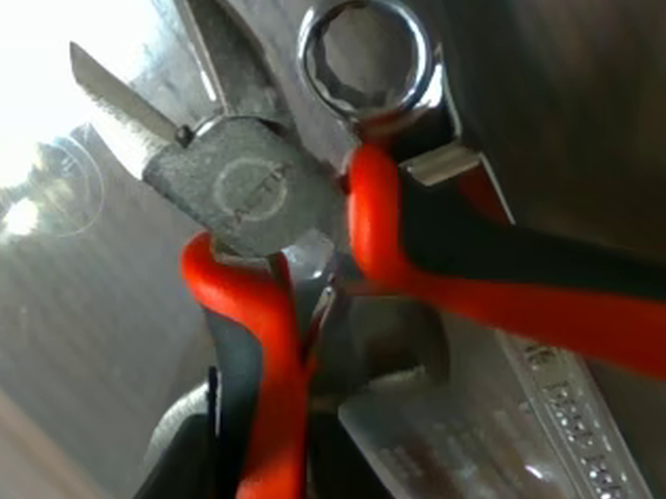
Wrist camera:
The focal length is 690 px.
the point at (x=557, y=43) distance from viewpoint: 8.8 cm
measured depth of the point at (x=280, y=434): 7.9 cm
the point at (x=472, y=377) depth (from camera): 11.9 cm
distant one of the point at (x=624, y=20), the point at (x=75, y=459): The point at (x=75, y=459)
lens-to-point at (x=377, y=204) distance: 7.7 cm
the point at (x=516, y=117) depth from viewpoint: 9.4 cm
